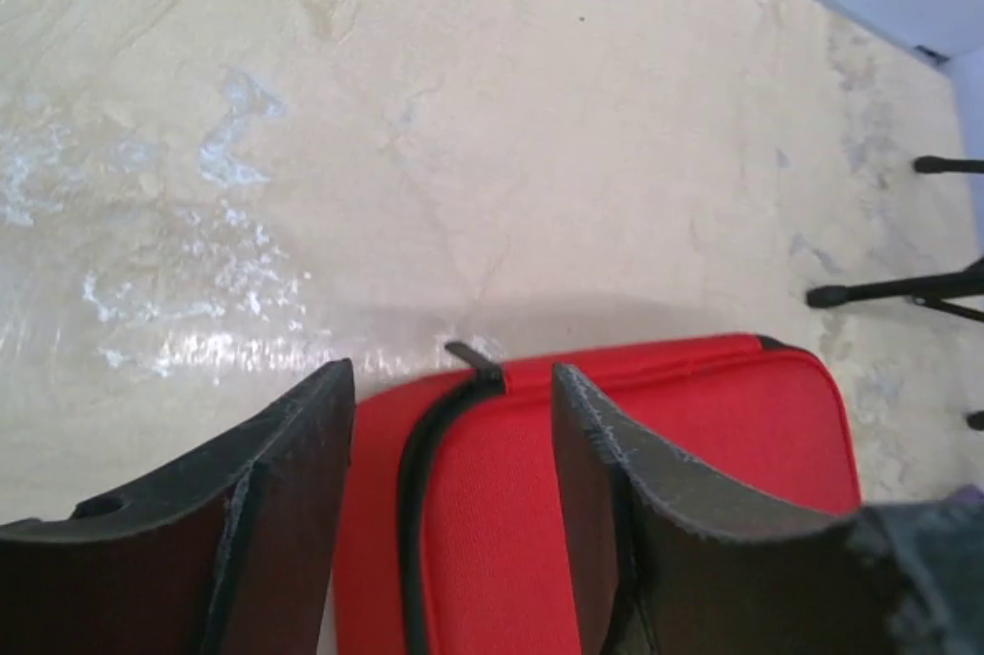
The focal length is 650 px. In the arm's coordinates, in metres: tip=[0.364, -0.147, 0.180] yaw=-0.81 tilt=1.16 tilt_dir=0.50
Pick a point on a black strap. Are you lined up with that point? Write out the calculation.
Black strap: at (484, 385)
Spot straight below the gripper: (279, 400)
Offset right in the picture: about 0.054 m
Offset up in the picture: about 0.004 m
Picture right, in the arm's axes = (cos(yaw), sin(yaw)) = (cos(-0.81), sin(-0.81)) = (0.689, -0.724)
Picture up, in the arm's axes = (-sin(yaw), cos(yaw)) = (0.724, 0.689)
Move = offset right * picture right + offset up * picture up = 0.054 * (0.689, -0.724) + 0.004 * (0.724, 0.689) = (0.040, -0.036) m
New position = tip + move = (0.364, -0.147) + (0.040, -0.036) = (0.404, -0.183) m
Length of the move = sqrt(0.040^2 + (-0.036)^2) = 0.054 m
Lined up (within 0.02 m)? 0.054 >= 0.02, so no
